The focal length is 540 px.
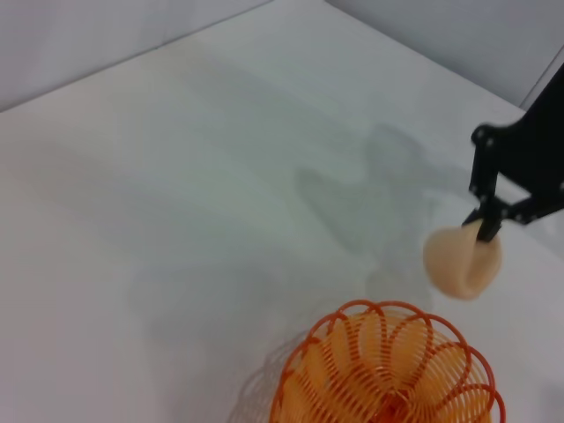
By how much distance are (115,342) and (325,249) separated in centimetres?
19.3

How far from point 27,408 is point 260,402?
13.5cm

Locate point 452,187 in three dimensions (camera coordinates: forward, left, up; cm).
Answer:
(59.6, -19.5, 2.9)

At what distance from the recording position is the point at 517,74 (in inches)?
31.28

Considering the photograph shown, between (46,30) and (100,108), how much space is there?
0.080 metres

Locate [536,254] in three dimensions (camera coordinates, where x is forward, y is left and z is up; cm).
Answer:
(55.8, -26.7, -4.2)

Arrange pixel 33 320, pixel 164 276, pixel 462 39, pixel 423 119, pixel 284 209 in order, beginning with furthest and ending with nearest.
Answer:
pixel 462 39 → pixel 423 119 → pixel 284 209 → pixel 164 276 → pixel 33 320

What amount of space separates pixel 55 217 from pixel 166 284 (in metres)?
0.095

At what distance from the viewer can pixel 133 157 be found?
1.518ft

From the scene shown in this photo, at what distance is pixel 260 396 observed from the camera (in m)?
0.346

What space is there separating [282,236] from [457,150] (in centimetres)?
31.2

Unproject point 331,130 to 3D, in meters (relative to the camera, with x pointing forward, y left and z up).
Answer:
(0.596, -0.062, 0.092)

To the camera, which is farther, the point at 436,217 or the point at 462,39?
the point at 462,39

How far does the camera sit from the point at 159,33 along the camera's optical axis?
0.577 m

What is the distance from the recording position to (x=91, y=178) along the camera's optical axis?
42.9cm

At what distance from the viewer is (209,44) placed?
0.642 metres

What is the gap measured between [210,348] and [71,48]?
0.297 meters

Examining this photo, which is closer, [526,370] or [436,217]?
[526,370]

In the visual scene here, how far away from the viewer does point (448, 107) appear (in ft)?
2.398

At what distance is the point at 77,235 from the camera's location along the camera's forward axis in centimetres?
38.6

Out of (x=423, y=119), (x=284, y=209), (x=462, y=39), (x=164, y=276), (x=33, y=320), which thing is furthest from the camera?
(x=462, y=39)

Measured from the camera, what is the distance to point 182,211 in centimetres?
43.6

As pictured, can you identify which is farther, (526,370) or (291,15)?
(291,15)
